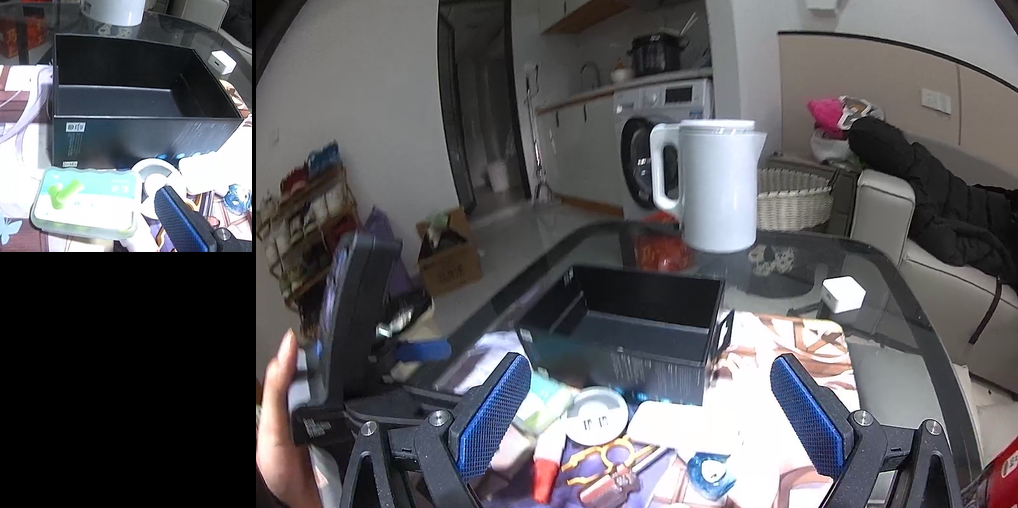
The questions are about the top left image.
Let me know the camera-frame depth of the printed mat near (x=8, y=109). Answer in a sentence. The estimated depth of the printed mat near (x=8, y=109) from the camera is 214 mm.
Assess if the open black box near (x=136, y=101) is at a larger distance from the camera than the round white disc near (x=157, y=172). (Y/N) Y
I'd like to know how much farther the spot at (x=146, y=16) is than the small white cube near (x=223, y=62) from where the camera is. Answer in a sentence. From the viewpoint, the spot at (x=146, y=16) is farther than the small white cube near (x=223, y=62) by approximately 113 mm.
